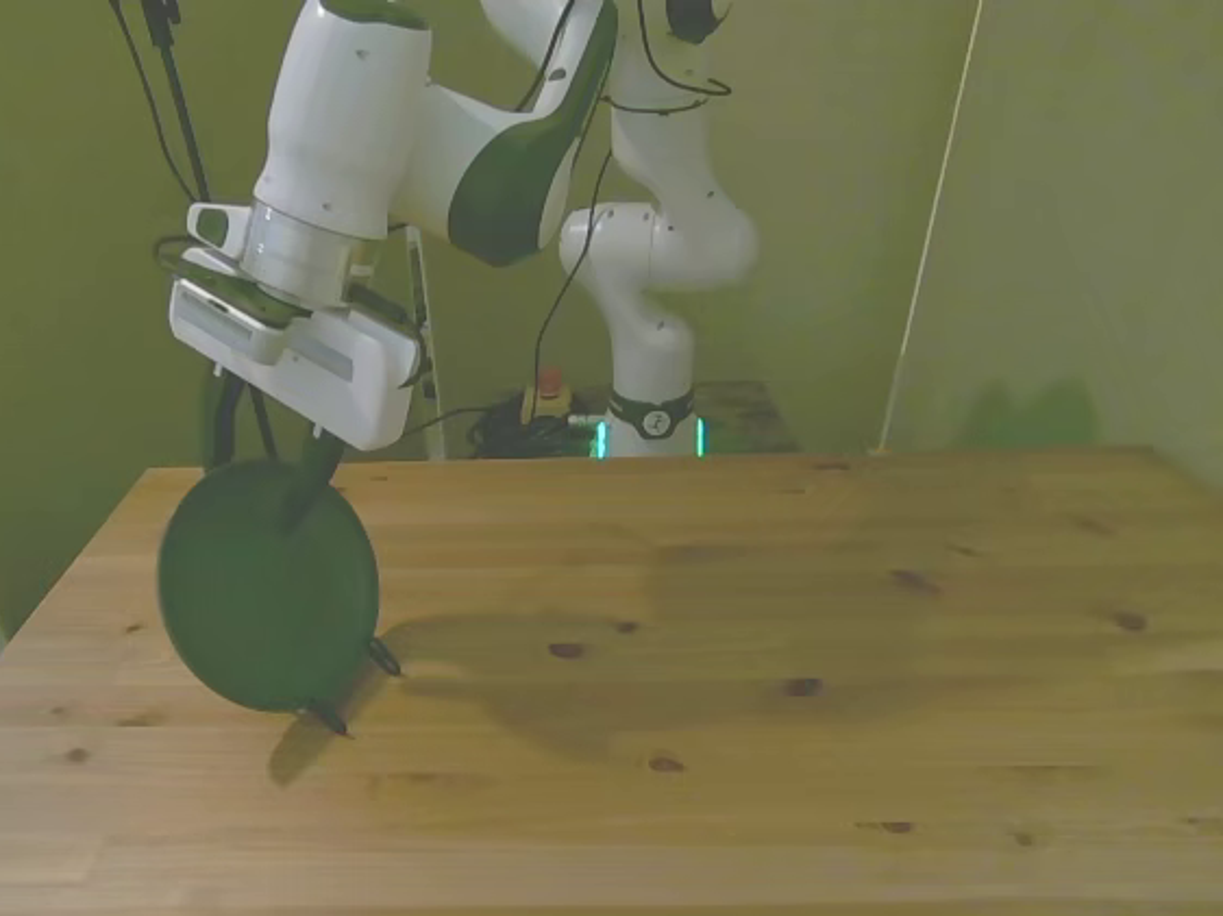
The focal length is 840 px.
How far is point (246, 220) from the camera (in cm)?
53.1
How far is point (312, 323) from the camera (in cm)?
55.2
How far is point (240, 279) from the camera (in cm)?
56.7
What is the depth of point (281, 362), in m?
0.572
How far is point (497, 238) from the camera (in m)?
0.570
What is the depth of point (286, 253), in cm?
52.1
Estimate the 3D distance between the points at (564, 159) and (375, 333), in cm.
18.1
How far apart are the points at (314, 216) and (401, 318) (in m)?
0.078
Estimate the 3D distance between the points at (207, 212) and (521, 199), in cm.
20.6
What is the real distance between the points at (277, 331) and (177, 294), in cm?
9.2
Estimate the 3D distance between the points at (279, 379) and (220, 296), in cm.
7.6
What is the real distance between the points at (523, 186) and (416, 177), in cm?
7.4
